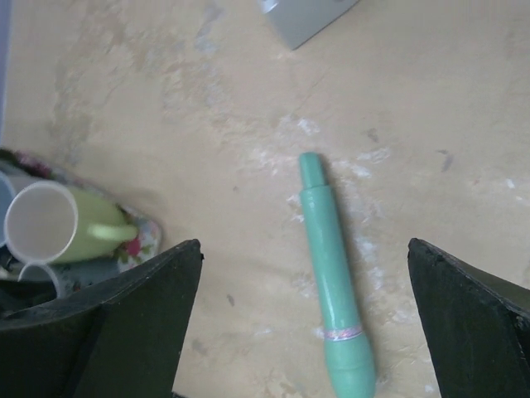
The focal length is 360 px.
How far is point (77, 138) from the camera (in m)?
0.482
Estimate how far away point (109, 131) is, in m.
0.460
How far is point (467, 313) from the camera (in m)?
0.094
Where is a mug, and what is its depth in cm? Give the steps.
Location: (65, 227)
Endpoints: (71, 186), (71, 261)
Size in pixels = 261 - 186 = 75 px
Actual size ~ 7.9 cm
Distance = focal length * actual size / size in pixels = 360 * 7.9 / 75 = 37.9 cm
